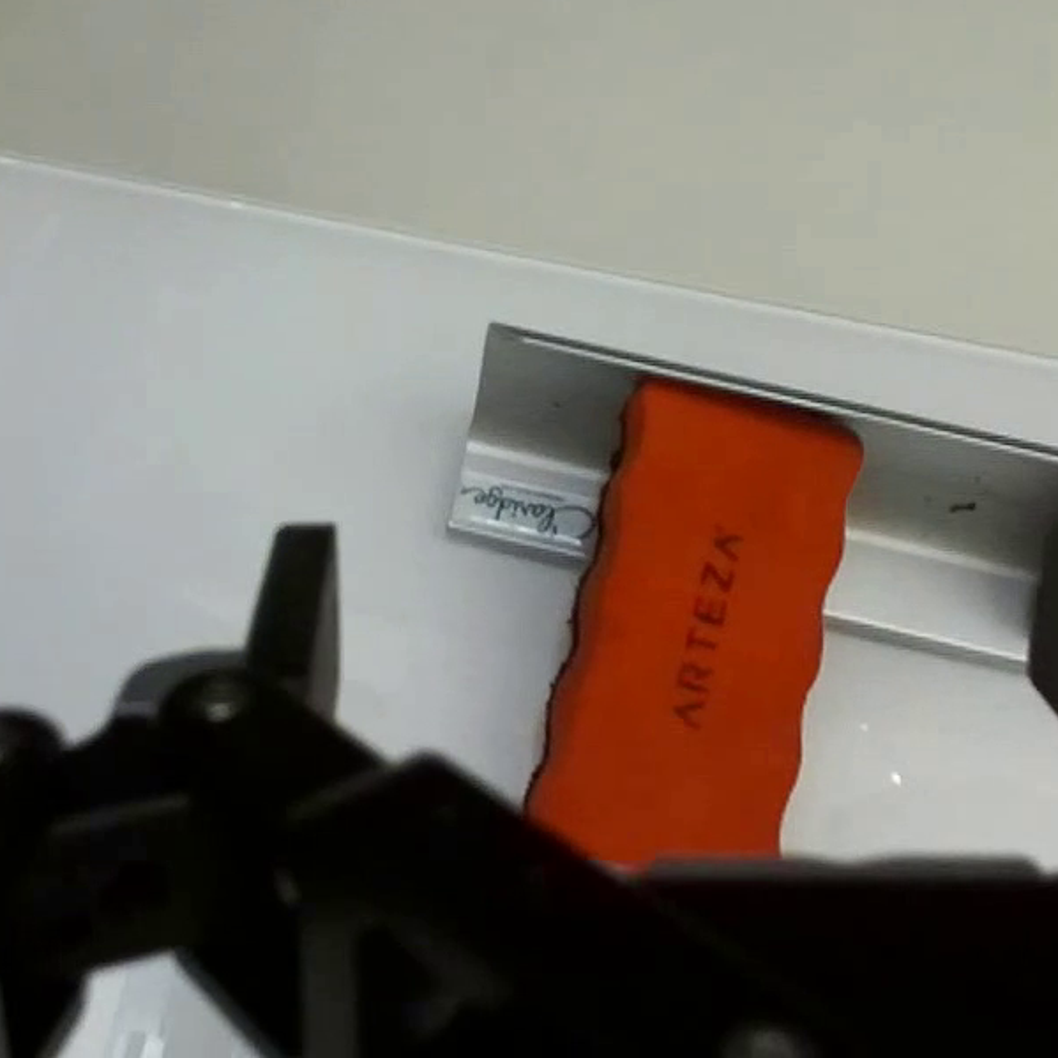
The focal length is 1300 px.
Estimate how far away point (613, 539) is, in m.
0.300
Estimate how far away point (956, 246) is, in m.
0.417
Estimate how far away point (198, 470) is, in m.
0.366
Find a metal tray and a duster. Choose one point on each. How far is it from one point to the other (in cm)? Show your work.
Metal tray: at (924, 592), depth ≈ 34.8 cm
Duster: at (702, 624), depth ≈ 29.5 cm
Gap across the image ≈ 7.0 cm
Depth gap = 34.8 - 29.5 = 5.3 cm
Total distance = √(gap across the image² + depth gap²) = √(7.0² + 5.3²) = 8.8 cm
